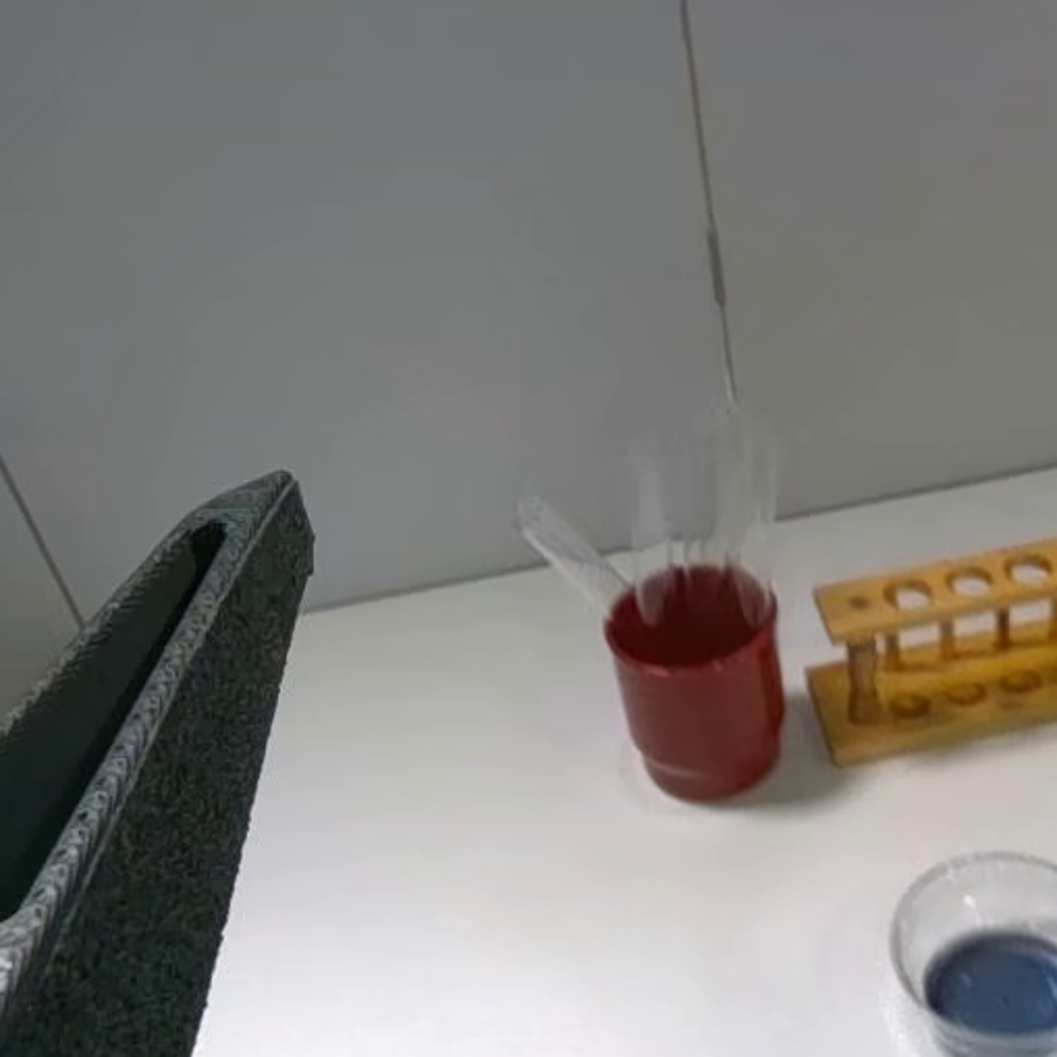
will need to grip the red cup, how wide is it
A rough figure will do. 7 cm.
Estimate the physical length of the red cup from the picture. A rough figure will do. 11 cm.
